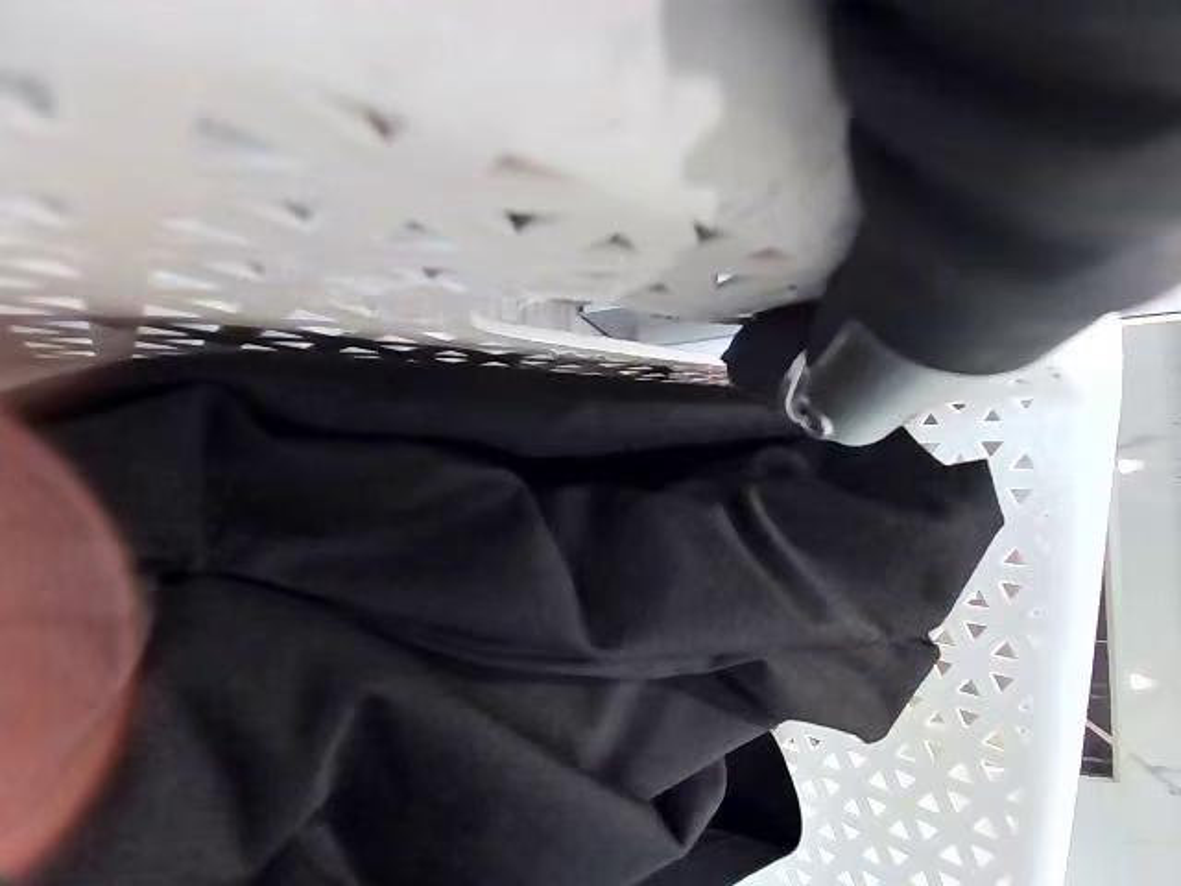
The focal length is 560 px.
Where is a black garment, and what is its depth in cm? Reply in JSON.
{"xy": [482, 613], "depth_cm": 10.5}
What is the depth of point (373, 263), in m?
0.064
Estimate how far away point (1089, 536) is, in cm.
16.6
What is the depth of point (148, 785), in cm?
8.9
